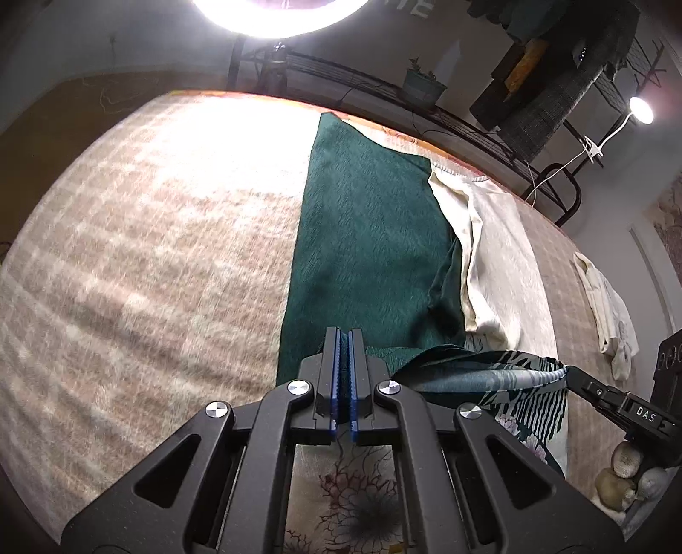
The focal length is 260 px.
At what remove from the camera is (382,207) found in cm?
20.6

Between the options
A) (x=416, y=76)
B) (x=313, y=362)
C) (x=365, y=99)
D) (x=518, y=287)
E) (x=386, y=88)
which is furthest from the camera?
(x=365, y=99)

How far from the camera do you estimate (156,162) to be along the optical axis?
6.85 inches

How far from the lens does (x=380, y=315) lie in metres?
0.15

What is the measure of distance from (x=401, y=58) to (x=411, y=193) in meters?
1.11

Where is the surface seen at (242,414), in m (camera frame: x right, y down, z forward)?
(-0.031, 0.045, 0.069)

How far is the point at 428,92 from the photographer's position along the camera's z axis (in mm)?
671

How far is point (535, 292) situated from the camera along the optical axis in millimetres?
223

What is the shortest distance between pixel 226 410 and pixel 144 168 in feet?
0.71

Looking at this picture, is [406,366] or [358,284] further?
[358,284]

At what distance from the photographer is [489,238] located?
0.782ft

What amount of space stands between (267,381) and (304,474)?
5.1 centimetres

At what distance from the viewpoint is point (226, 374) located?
0.11 m

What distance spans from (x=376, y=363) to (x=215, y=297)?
0.09 m

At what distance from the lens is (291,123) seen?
25.2 centimetres

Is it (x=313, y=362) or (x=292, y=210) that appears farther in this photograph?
(x=292, y=210)

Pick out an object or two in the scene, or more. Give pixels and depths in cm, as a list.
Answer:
- garment (375, 239): 18.5 cm
- checked bedspread (149, 256): 13.1 cm

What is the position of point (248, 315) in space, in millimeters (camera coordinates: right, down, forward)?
(-50, 24, 132)
